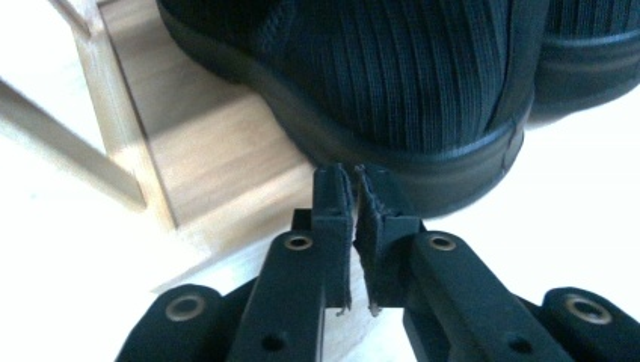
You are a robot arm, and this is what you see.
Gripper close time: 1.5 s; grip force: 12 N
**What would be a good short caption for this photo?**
Gripper reaching toward dark footwear

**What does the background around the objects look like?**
It is very bright and mostly white, with a piece of light wood on the left.

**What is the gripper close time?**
1.5 s

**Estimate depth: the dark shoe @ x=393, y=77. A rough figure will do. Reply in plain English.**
About 10 cm.

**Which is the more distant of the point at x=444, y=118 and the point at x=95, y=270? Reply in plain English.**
The more distant is the point at x=95, y=270.

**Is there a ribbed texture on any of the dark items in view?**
Yes, the dark item near the gripper's tips has a ribbed texture.

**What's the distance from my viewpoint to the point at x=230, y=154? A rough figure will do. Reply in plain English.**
Maybe 17 cm.

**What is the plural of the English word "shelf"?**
The plural of "shelf" is "shelves".

